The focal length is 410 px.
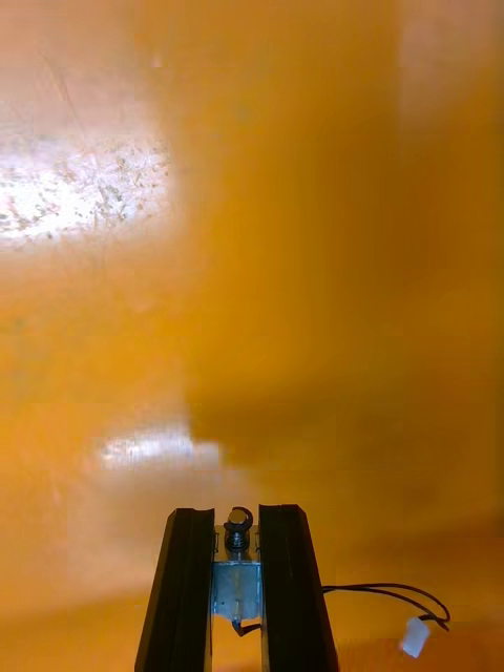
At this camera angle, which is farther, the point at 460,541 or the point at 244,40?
the point at 460,541

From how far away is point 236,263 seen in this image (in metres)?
0.102

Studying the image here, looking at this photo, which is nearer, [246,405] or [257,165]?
[257,165]

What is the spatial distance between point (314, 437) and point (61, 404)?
7.3 centimetres

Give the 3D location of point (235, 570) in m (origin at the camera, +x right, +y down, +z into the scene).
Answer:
(-0.001, 0.057, 0.095)

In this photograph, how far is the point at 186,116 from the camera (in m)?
0.090

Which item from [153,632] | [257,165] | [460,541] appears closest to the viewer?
[153,632]

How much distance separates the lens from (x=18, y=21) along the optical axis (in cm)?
8.2

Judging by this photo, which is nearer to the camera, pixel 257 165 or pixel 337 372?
pixel 257 165

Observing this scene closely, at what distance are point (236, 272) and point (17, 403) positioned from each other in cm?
7.1

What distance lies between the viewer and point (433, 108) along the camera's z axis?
0.091m

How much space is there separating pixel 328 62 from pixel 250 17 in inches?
0.72

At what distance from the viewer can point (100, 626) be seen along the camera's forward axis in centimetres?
14.9

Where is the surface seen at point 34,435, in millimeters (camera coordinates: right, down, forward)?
(-60, 31, 118)

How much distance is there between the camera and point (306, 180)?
0.095m

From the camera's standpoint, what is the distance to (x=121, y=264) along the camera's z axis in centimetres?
10.1

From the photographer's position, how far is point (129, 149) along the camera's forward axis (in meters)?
0.091

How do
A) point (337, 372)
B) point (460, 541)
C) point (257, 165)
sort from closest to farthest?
point (257, 165) < point (337, 372) < point (460, 541)

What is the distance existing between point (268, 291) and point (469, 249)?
2.04 inches

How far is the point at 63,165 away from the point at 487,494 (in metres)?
0.156

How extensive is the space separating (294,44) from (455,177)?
4.7 cm

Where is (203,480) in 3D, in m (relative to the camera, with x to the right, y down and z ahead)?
(-0.012, 0.047, 0.126)

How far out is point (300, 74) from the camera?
0.087 metres
